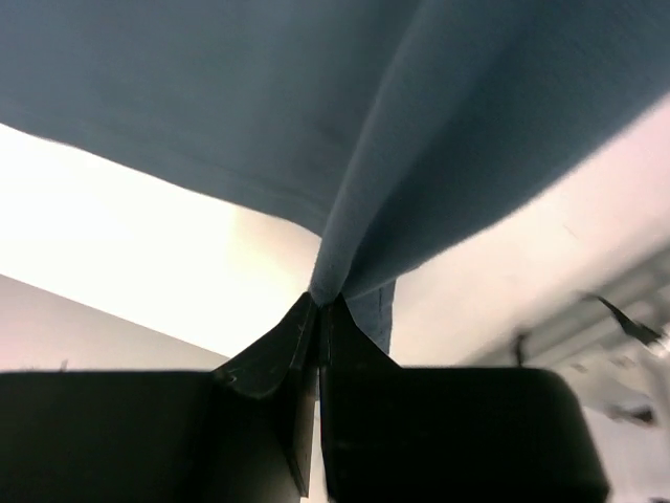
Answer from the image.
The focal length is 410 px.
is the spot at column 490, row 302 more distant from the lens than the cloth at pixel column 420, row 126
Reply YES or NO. YES
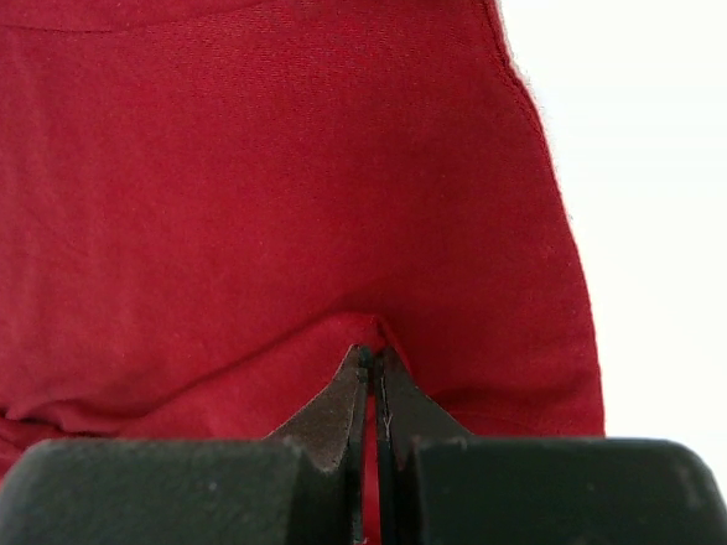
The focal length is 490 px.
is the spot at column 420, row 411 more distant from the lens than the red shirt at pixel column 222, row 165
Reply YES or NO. NO
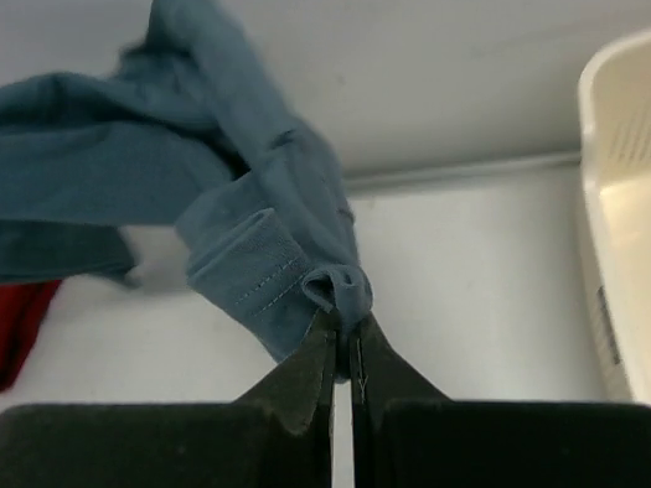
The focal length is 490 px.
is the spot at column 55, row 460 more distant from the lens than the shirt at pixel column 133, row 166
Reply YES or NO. NO
